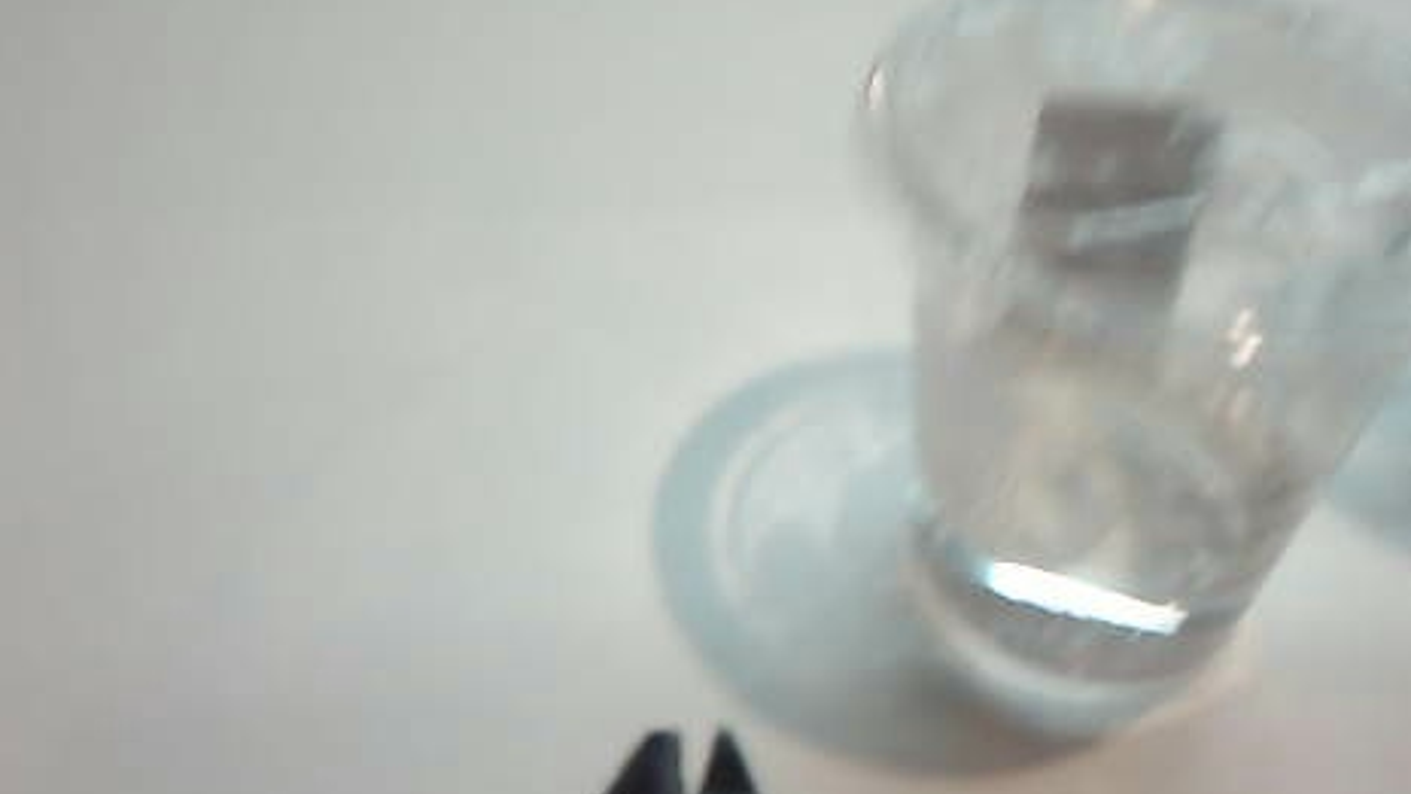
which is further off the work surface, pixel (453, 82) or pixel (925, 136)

Pixel (925, 136).

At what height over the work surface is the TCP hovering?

12.5cm.

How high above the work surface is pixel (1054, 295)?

10.4cm.

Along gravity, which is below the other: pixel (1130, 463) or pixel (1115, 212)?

Pixel (1130, 463).

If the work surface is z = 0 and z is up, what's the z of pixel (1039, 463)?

6.6cm.

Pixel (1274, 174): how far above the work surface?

9.7cm.

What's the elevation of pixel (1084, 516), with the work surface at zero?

5.7cm.

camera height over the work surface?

21.4cm.

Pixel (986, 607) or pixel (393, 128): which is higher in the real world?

Pixel (986, 607).

